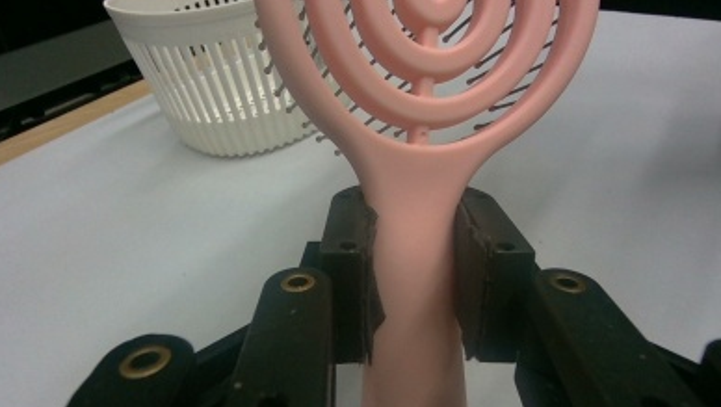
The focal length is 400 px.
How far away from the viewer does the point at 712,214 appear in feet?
0.67

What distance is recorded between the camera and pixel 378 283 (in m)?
0.08

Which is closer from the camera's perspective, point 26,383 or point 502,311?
point 502,311

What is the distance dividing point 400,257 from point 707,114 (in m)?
0.31

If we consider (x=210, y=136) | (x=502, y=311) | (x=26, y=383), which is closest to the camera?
(x=502, y=311)

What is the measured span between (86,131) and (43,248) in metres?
0.15

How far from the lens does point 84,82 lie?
159.7cm

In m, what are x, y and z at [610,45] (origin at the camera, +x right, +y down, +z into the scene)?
(0.232, -0.146, 0.365)

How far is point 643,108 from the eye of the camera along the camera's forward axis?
28.3cm

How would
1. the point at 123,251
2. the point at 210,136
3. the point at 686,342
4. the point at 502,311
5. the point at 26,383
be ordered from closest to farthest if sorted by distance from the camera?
the point at 502,311, the point at 686,342, the point at 26,383, the point at 123,251, the point at 210,136

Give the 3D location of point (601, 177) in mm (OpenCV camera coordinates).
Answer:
(143, -15, 235)

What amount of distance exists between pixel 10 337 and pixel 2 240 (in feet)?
0.28

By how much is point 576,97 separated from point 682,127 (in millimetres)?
72

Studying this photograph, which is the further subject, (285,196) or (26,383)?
(285,196)

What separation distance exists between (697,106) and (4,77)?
1.82 metres

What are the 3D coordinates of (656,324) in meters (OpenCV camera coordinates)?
(0.125, 0.051, 0.164)

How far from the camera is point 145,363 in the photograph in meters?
0.06

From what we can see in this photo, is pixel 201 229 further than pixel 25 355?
Yes

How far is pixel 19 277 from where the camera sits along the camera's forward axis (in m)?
0.23

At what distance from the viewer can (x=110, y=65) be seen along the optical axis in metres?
1.60

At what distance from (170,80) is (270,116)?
0.06 metres

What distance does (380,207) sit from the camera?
80mm

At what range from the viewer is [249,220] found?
0.793 feet
